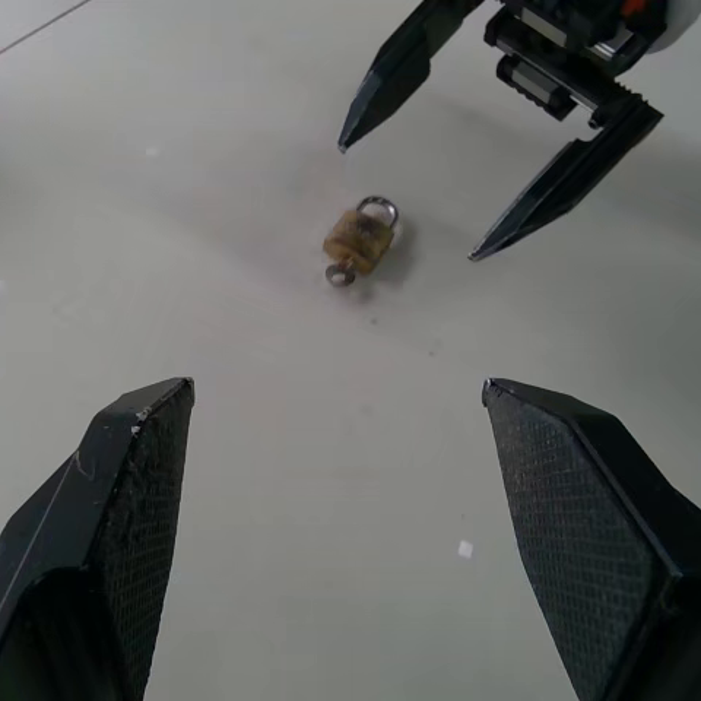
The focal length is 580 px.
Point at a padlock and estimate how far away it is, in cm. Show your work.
Location: (362, 238)
Endpoints: (335, 223), (381, 256)
Span in pixels = √((381 - 335)² + (256 - 223)²) = 57 px
Actual span ≈ 2.4 cm
Depth = focal length × actual span / span in pixels = 580 × 2.4 / 57 = 24.4 cm
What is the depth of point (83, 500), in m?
0.064
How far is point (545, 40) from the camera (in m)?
0.204
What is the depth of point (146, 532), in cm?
7.4
